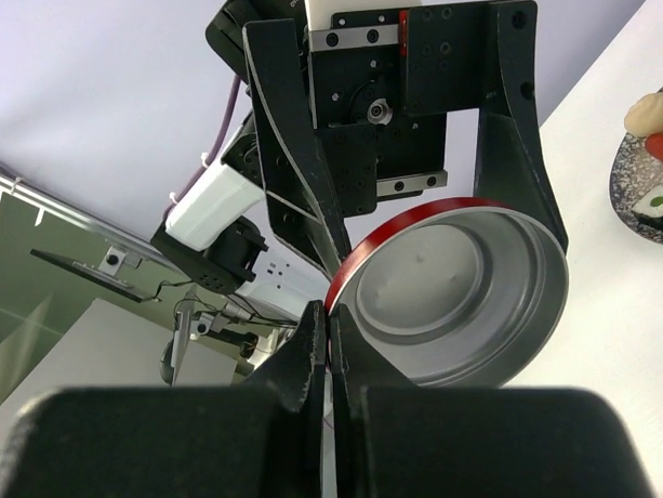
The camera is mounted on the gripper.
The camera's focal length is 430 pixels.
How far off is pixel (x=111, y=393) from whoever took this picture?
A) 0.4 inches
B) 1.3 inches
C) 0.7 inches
B)
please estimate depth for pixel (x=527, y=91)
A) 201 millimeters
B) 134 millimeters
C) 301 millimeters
A)
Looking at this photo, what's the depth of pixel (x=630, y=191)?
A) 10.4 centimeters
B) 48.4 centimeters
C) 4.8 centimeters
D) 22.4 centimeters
B)
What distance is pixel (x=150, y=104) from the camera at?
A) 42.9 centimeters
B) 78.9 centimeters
B)
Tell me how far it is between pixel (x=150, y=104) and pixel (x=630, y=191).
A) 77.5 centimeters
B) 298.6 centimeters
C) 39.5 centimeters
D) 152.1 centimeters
A)
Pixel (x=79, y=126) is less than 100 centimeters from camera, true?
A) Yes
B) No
A)
